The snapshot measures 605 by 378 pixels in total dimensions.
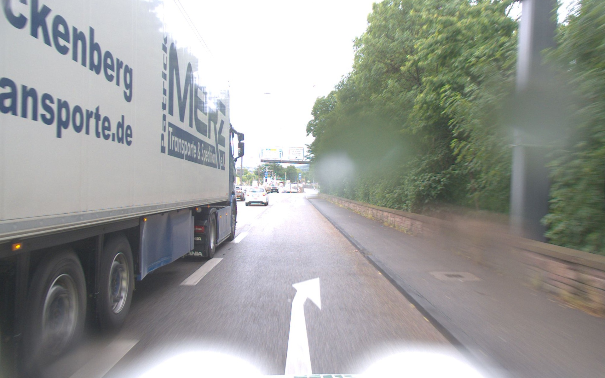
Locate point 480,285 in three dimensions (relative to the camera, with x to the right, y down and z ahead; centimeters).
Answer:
(257, 141, 755)

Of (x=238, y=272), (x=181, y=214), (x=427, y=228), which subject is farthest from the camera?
(x=427, y=228)

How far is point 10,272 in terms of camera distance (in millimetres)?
3071

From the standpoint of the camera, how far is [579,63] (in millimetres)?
7750

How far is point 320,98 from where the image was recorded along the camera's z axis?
202 feet

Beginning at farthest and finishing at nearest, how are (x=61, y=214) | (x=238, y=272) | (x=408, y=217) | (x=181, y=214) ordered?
(x=408, y=217)
(x=238, y=272)
(x=181, y=214)
(x=61, y=214)

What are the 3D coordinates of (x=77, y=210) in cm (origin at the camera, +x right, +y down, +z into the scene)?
(-172, 17, 380)

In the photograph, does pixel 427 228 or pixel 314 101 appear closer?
pixel 427 228

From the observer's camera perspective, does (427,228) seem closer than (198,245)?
No

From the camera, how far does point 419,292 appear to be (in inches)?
284

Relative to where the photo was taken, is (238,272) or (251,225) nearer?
(238,272)

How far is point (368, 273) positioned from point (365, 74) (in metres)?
13.8

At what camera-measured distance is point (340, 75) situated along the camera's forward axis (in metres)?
22.6

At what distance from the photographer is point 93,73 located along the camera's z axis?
4.08 metres

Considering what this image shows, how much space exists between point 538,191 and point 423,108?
6.69 metres

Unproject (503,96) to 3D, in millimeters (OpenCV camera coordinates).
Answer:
(5073, -2209, 13156)

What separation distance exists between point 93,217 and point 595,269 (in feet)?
18.8

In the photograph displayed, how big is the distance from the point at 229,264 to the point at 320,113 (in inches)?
2069

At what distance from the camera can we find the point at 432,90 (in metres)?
14.6

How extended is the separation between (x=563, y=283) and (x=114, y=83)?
6163 mm

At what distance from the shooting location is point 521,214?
10084mm

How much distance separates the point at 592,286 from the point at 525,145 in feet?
14.2

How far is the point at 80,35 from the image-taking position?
150 inches
